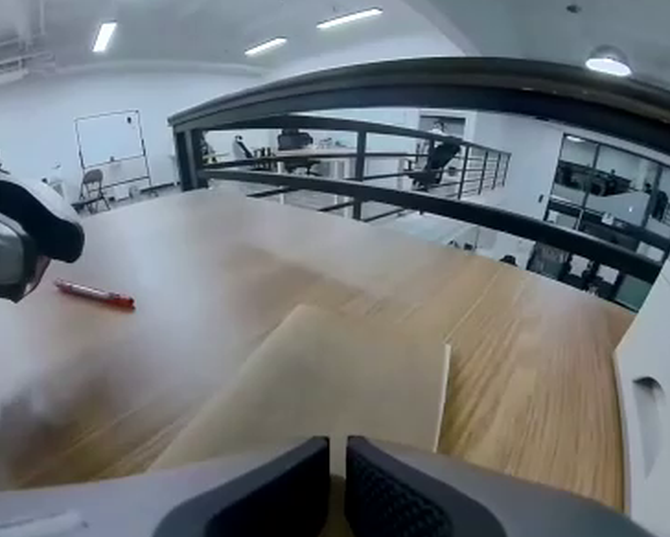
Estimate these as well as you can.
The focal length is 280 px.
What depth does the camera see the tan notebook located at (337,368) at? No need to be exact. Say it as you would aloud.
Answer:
Fifteen centimetres.
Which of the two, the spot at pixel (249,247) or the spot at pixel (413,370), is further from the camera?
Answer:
The spot at pixel (249,247).
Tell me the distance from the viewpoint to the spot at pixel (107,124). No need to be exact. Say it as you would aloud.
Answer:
Four hundred four centimetres.
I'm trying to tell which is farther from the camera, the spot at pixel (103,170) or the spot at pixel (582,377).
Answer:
The spot at pixel (103,170).
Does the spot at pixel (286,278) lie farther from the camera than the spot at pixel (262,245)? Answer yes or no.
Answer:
No.
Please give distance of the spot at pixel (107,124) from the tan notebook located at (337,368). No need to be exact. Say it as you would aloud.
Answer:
Six hundred thirty-two centimetres.
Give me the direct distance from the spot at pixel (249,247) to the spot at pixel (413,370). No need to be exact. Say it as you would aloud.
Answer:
Twenty-five centimetres.
